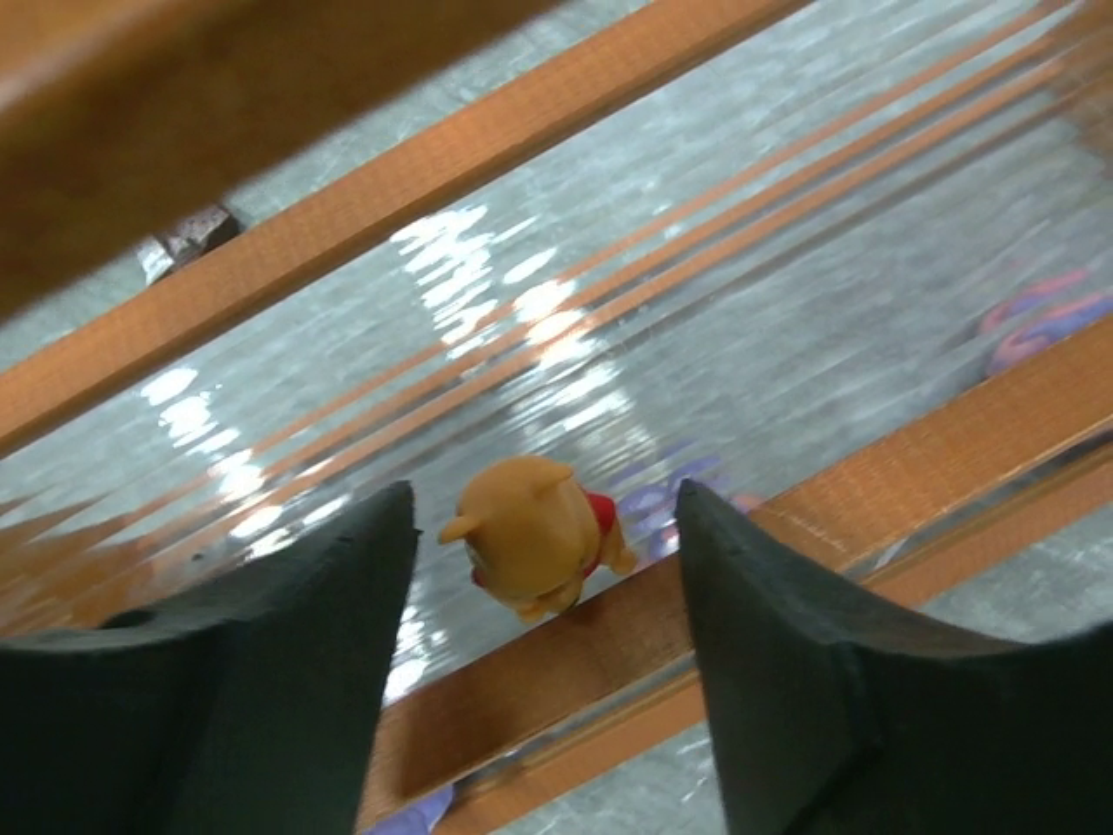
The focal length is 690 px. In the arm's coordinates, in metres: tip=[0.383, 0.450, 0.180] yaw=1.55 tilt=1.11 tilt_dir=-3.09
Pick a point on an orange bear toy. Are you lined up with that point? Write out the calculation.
Orange bear toy: at (531, 531)
Spot straight below the gripper: (545, 498)
Gap right in the image ~ 0.002 m
Gap up in the image ~ -0.008 m
Image right, in the arm's axes = (cos(yaw), sin(yaw)) = (cos(1.55), sin(1.55)) = (0.021, 1.000)
Image up, in the arm's axes = (-sin(yaw), cos(yaw)) = (-1.000, 0.021)
Move = gap right * image right + gap up * image up = 0.002 * (0.021, 1.000) + (-0.008) * (-1.000, 0.021) = (0.008, 0.002) m
Goal = tip + move = (0.383, 0.450) + (0.008, 0.002) = (0.391, 0.452) m
Distance to move = sqrt(0.008**2 + 0.002**2) = 0.008 m
Lined up (within 0.02 m)? 0.008 < 0.02, so yes
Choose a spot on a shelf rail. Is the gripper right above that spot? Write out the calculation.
Shelf rail: at (574, 644)
Spot straight below the gripper: (545, 498)
Gap right in the image ~ 0.006 m
Gap up in the image ~ -0.031 m
Image right, in the arm's axes = (cos(yaw), sin(yaw)) = (cos(1.55), sin(1.55)) = (0.021, 1.000)
Image up, in the arm's axes = (-sin(yaw), cos(yaw)) = (-1.000, 0.021)
Move = gap right * image right + gap up * image up = 0.006 * (0.021, 1.000) + (-0.031) * (-1.000, 0.021) = (0.031, 0.005) m
Goal = tip + move = (0.383, 0.450) + (0.031, 0.005) = (0.414, 0.455) m
Distance to move = sqrt(0.031**2 + 0.005**2) = 0.031 m
Lined up (within 0.02 m)? 0.031 >= 0.02, so no
